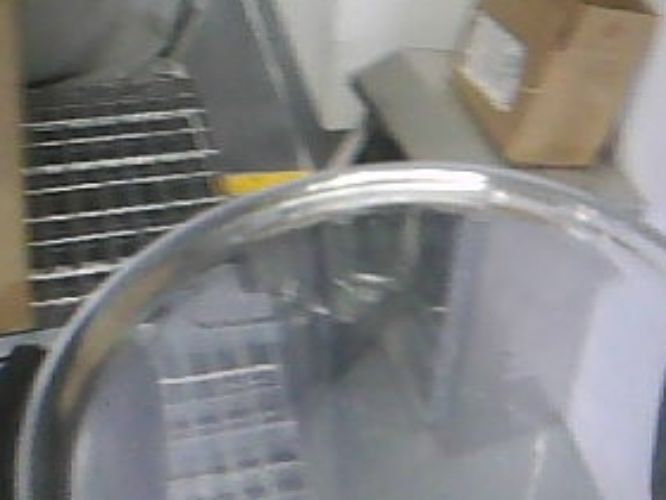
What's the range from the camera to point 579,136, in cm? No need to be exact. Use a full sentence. Measured from the camera, point 579,136 is 142 centimetres away.
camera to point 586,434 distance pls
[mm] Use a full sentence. In this image, the depth of point 586,434 is roughly 119 millimetres.
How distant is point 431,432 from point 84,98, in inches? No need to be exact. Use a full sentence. From point 84,98 to point 431,432 it is 59 inches.
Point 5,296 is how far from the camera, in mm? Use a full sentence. Point 5,296 appears at a camera distance of 1555 millimetres.
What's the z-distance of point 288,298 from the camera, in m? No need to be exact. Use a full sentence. The distance from the camera to point 288,298 is 0.12 metres.
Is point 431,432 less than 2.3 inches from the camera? No.
